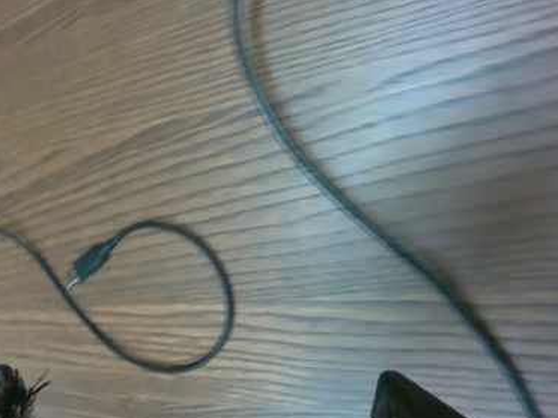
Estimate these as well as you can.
If I drew a straight line from the surface at (378, 11) to the surface at (251, 348), how long would it be? 20.7 centimetres
Which is farther out, the surface at (122, 38) or the surface at (370, 29)? the surface at (122, 38)
Depth of the surface at (303, 80) from the viewer? 27.5 centimetres
Give the depth of the surface at (552, 65) relative to the camera. 24.0 centimetres
Of the surface at (378, 11) and the surface at (251, 348), which sits deeper in the scene? the surface at (251, 348)
